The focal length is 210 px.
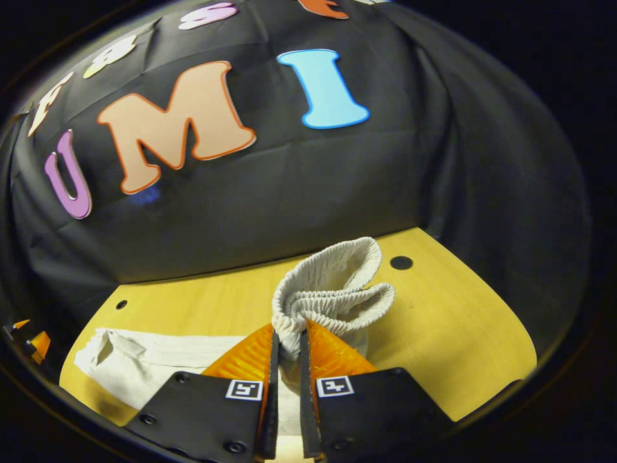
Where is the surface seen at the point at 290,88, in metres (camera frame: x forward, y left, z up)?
(0.319, 0.026, 0.328)

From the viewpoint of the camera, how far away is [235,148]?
370 millimetres

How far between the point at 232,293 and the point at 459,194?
697 mm

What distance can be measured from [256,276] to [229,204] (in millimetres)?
214

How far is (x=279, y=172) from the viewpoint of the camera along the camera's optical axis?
0.416 m

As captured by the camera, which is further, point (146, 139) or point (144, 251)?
point (144, 251)

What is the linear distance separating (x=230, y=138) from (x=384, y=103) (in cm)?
35.6

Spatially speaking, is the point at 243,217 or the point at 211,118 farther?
the point at 243,217

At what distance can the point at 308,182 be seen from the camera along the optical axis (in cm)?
43.8

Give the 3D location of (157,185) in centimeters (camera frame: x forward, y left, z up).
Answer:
(37.6, 34.9, 12.7)

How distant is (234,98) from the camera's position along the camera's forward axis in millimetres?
311

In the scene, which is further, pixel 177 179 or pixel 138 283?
pixel 138 283

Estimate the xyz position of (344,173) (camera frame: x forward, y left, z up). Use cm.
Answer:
(44.1, -8.2, 14.8)

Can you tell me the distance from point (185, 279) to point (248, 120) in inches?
20.42

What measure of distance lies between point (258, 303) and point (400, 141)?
53.4 cm

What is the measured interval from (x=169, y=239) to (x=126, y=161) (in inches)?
10.57

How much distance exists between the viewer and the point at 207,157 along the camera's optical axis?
368 millimetres

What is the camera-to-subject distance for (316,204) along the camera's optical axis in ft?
1.537

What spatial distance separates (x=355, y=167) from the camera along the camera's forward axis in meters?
0.439

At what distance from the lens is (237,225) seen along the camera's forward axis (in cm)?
46.5

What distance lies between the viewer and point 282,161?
403mm
